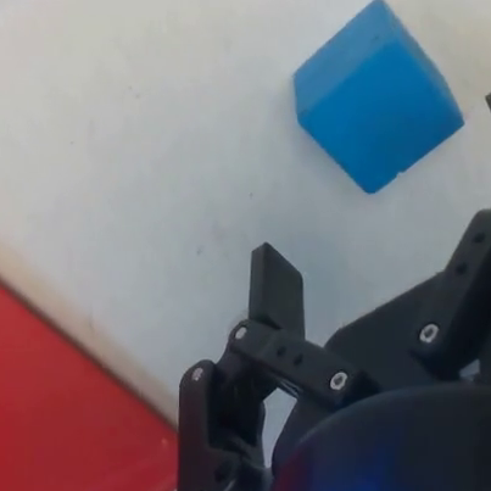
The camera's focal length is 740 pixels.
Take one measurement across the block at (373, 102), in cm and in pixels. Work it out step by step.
True size ≈ 6.6 cm
Edges: (326, 42), (418, 159)
Size in the image = sqrt((418 - 326)^2 + (159 - 42)^2) = 149 px
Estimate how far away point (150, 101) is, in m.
0.343
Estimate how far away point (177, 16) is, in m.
0.321
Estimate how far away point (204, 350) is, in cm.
43.7
